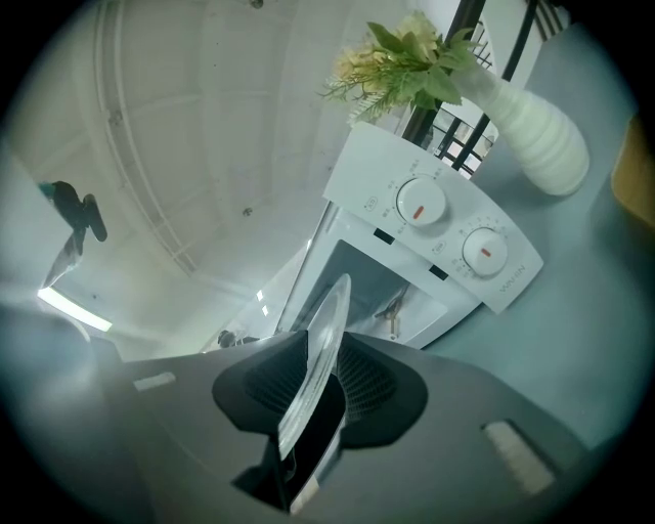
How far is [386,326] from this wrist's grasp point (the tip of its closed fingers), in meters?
0.267

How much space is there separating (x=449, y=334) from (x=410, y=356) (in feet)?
0.636

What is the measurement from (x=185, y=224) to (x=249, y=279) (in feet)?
4.667

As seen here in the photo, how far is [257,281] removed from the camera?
8.908 ft

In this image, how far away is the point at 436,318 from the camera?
0.177m

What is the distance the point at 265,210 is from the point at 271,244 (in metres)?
0.808

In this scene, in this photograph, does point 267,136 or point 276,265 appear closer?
point 267,136

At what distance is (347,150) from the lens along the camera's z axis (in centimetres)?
11.8

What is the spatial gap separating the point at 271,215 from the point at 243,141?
1585 millimetres

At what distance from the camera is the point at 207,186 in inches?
75.43

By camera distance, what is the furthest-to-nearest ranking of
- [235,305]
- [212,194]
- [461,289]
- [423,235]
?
[235,305] → [212,194] → [461,289] → [423,235]

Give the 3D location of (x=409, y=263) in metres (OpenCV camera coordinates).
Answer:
(0.097, 0.008, 0.164)

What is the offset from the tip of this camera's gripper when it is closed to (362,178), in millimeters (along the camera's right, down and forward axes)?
(39, -120, 16)

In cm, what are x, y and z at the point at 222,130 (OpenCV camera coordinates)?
(-145.3, -179.4, 158.3)

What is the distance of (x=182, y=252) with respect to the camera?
201.5cm

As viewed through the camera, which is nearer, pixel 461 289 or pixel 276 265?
pixel 461 289

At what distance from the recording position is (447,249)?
0.115 meters

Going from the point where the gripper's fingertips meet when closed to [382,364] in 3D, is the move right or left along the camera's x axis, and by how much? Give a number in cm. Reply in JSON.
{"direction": "right", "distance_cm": 3.5}

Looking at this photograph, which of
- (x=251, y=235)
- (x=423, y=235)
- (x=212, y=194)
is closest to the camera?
(x=423, y=235)

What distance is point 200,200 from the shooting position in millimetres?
1926

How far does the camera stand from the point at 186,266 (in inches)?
85.18

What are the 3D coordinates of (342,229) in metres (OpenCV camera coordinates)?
(0.021, -0.032, 0.182)

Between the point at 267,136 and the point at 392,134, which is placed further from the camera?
the point at 267,136

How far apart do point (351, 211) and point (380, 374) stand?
0.410ft

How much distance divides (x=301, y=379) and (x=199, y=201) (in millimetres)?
2813

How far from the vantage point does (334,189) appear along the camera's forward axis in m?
0.136

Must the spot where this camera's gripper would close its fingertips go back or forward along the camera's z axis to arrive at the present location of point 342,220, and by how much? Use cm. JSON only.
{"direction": "forward", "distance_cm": 7.0}
